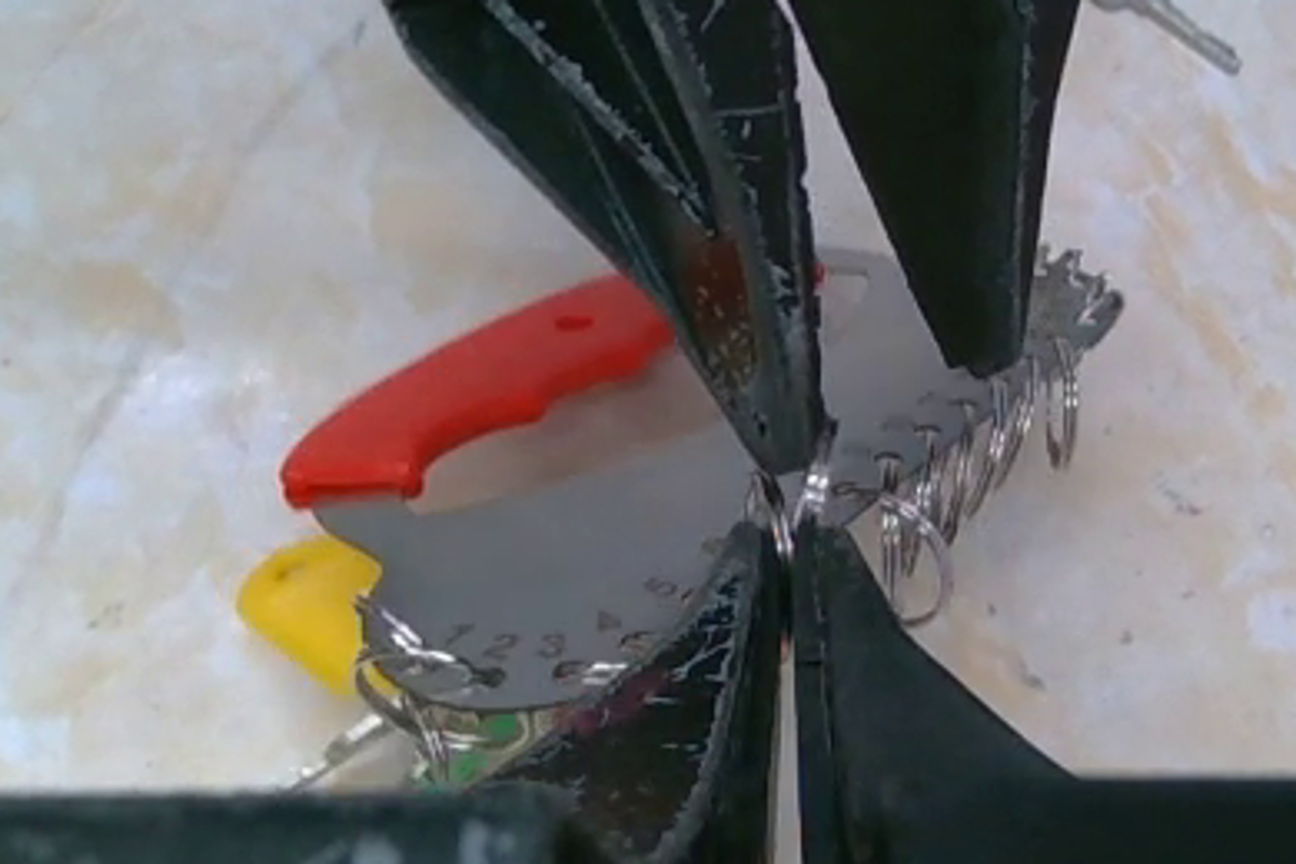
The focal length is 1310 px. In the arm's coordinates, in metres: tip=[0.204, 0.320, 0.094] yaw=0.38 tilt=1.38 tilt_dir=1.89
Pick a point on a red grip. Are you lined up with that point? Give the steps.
Red grip: pixel (586, 337)
Where the gripper would land if it went straight down: (656, 725)
Gap right in the picture ≈ -0.021 m
Gap up in the picture ≈ 0.052 m
Picture right, in the arm's axes = (cos(yaw), sin(yaw)) = (cos(0.38), sin(0.38)) = (0.929, 0.371)
Picture up, in the arm's axes = (-sin(yaw), cos(yaw)) = (-0.371, 0.929)
Move = gap right * picture right + gap up * picture up = -0.021 * (0.929, 0.371) + 0.052 * (-0.371, 0.929) = (-0.039, 0.041) m
Target = tip + move = (0.204, 0.320) + (-0.039, 0.041) = (0.165, 0.361) m
Distance to move = sqrt((-0.039)^2 + 0.041^2) = 0.057 m
Lined up (within 0.02 m)? 0.057 >= 0.02, so no
